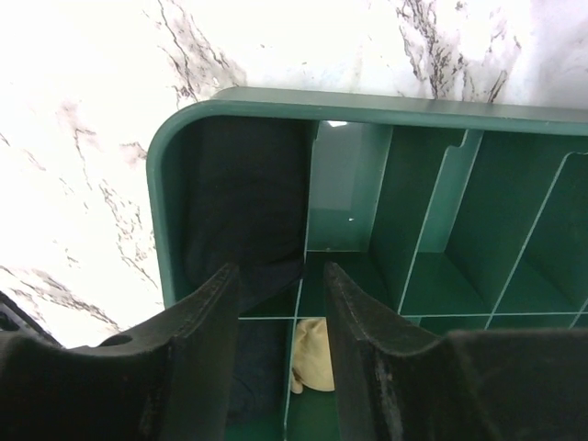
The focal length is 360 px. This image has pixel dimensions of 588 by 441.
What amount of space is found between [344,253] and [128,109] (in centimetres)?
16.6

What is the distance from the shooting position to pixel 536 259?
255mm

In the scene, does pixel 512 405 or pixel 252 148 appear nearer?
pixel 512 405

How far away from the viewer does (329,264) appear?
15.0cm

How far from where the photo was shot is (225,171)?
0.164 meters

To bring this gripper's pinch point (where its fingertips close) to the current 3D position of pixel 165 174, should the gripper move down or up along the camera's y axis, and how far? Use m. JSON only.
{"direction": "up", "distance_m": 0.038}

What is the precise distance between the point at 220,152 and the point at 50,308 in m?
0.207

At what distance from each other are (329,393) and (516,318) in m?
0.151

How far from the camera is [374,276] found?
245 millimetres

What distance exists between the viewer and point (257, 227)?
0.583 feet

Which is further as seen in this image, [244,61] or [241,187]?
[244,61]

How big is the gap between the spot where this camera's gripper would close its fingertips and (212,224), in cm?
4.6

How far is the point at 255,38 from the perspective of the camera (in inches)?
7.45

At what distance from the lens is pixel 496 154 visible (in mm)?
220

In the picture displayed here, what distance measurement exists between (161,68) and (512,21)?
19.4 centimetres

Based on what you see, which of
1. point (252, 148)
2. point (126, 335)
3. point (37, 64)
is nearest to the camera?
point (126, 335)

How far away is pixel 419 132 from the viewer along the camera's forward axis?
194 mm

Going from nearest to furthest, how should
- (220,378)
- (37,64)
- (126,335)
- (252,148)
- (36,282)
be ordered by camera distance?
(126,335), (220,378), (252,148), (37,64), (36,282)

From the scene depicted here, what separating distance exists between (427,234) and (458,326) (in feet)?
0.220

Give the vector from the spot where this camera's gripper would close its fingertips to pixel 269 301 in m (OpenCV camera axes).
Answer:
(-0.009, 0.025, 0.053)

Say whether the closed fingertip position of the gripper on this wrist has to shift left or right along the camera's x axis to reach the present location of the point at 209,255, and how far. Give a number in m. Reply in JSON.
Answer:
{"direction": "left", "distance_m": 0.037}

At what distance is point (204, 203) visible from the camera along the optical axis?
0.556 ft

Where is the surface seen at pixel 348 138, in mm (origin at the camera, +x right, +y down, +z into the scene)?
(32, -52, 222)

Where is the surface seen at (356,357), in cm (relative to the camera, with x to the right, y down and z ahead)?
(1.1, 2.4, 6.5)

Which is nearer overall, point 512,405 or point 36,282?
point 512,405

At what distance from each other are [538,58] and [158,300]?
0.976ft

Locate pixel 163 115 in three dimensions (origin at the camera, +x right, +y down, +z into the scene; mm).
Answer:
(-76, -61, 204)
